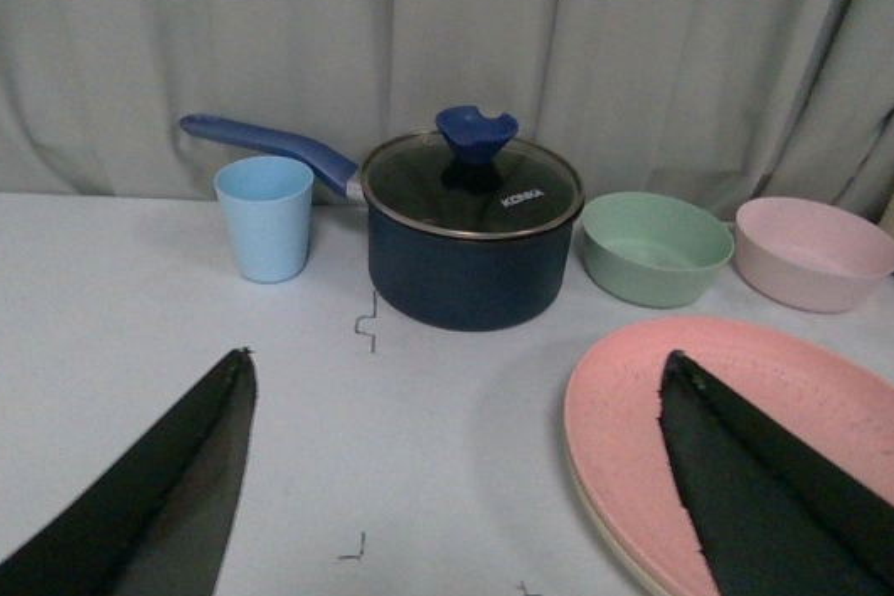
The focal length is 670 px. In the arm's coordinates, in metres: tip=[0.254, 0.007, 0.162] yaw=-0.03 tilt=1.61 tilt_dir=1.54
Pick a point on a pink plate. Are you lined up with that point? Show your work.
Pink plate: at (618, 423)
Where the gripper would land, going straight down: below the image
Offset right in the image ≈ 0.146 m
Offset up in the image ≈ 0.224 m
Image right, in the arm's axes = (cos(yaw), sin(yaw)) = (cos(-0.03), sin(-0.03)) = (1.000, -0.030)
Image up, in the arm's axes = (-sin(yaw), cos(yaw)) = (0.030, 1.000)
Move = offset right × image right + offset up × image up = 0.146 × (1.000, -0.030) + 0.224 × (0.030, 1.000) = (0.153, 0.220) m
New position = tip + move = (0.254, 0.007) + (0.153, 0.220) = (0.407, 0.227) m
Length of the move = √(0.153² + 0.220²) = 0.268 m
Lined up (within 0.02 m)? 0.268 ≥ 0.02, so no
